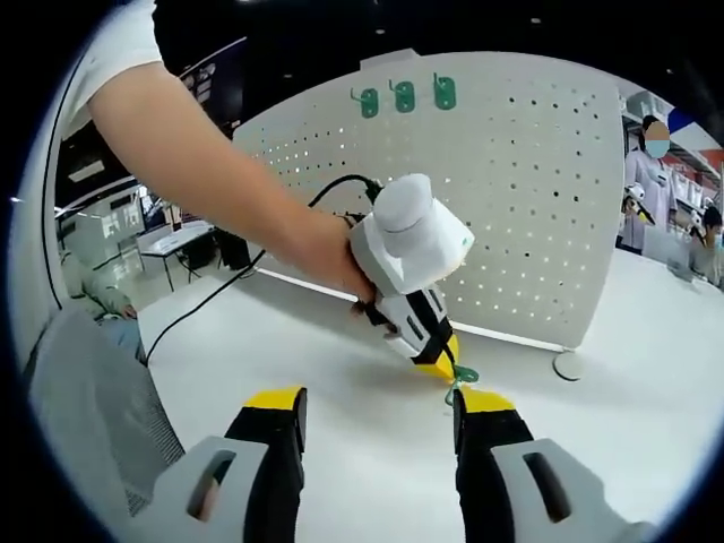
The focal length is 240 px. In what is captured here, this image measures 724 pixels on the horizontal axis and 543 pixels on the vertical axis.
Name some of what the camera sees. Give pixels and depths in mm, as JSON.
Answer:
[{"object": "pegboard", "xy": [509, 181], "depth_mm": 221}, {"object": "hook", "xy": [457, 378], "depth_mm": 231}]

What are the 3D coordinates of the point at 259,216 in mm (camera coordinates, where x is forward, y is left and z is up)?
(160, 87, 46)

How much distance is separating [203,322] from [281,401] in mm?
401

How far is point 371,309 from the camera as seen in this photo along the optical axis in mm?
201

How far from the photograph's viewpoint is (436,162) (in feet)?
0.84

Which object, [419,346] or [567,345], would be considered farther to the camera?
[567,345]

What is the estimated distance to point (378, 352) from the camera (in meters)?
0.30

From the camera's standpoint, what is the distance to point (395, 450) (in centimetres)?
17.5

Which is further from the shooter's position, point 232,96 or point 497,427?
point 232,96

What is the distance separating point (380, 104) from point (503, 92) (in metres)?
0.16

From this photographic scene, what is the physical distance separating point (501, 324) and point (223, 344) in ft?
1.37

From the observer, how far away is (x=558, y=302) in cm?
23.9

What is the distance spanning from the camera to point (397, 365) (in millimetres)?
277

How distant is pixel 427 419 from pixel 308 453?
0.393ft

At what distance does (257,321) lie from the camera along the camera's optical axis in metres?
0.37

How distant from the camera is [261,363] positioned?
282mm

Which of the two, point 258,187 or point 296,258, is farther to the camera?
point 296,258

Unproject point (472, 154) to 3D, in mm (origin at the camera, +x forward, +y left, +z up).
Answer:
(230, -109, 140)
